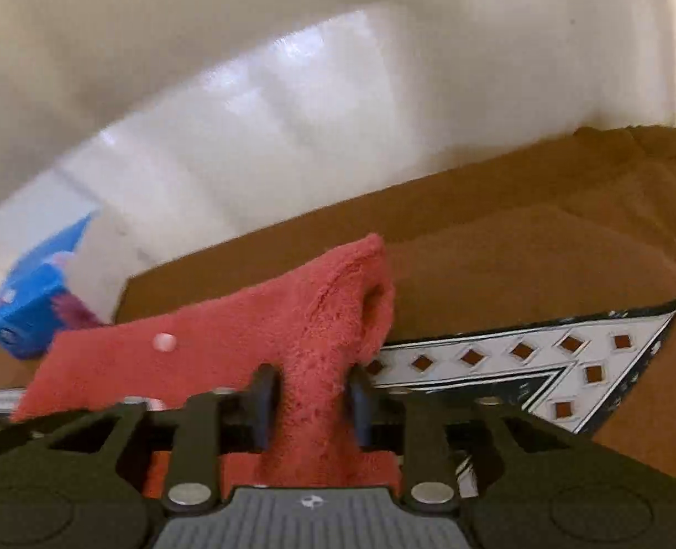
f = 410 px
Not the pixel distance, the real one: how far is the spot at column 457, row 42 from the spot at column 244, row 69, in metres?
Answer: 0.117
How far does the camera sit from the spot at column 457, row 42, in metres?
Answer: 0.190
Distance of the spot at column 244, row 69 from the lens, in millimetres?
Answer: 203
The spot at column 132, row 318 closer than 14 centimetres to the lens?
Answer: No
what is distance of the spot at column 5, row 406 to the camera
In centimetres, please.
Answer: 24.3
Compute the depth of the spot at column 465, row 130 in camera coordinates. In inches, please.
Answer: 9.2
